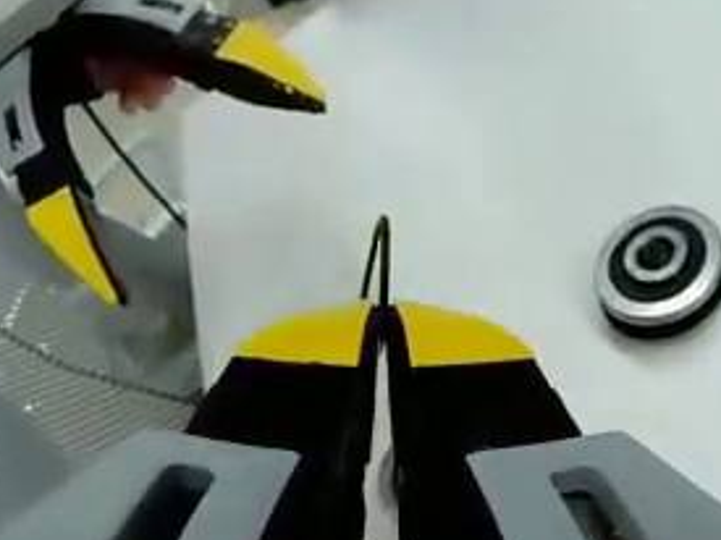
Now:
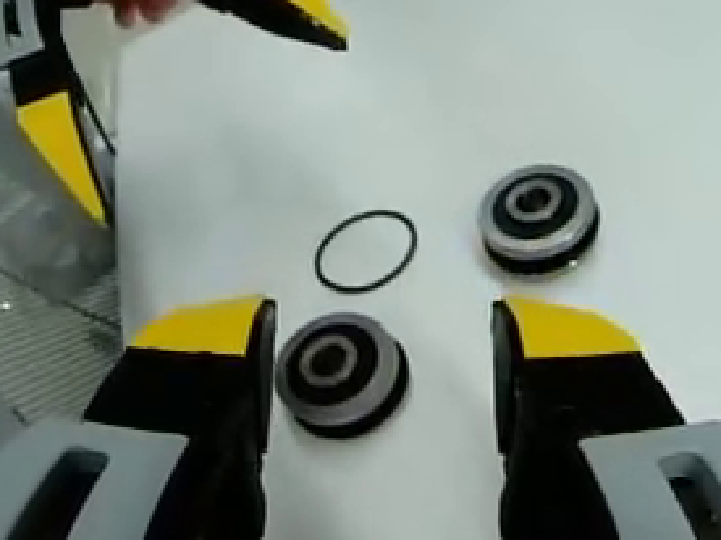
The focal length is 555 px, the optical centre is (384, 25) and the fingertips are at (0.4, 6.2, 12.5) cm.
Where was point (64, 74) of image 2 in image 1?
[66, 170]
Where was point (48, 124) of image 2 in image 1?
[56, 222]
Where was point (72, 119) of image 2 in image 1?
[77, 213]
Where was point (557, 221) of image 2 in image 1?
[684, 278]
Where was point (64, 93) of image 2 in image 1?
[66, 188]
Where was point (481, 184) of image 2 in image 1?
[592, 239]
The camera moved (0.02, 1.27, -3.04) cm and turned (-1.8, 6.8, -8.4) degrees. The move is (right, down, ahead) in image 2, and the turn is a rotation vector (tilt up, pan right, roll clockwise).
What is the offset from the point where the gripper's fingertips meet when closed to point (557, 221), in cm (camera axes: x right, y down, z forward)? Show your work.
In image 1: (684, 278)
Lens distortion: too large to triangulate
Estimated depth ≈ 17.2 cm
Right of the camera ≈ 5.8 cm
Down from the camera ≈ 6.6 cm
From the fingertips = (right, down, depth) − fingertips = (5.8, 6.6, 17.2) − (0.4, 6.2, 12.5) = (5.4, 0.4, 4.7) cm
Between the fingers? no
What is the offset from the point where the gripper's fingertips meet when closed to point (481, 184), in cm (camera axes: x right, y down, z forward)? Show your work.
In image 1: (592, 239)
Lens distortion: too large to triangulate
Estimated depth ≈ 22.6 cm
Right of the camera ≈ 4.1 cm
Down from the camera ≈ 6.7 cm
From the fingertips = (right, down, depth) − fingertips = (4.1, 6.7, 22.6) − (0.4, 6.2, 12.5) = (3.7, 0.5, 10.1) cm
Between the fingers? no
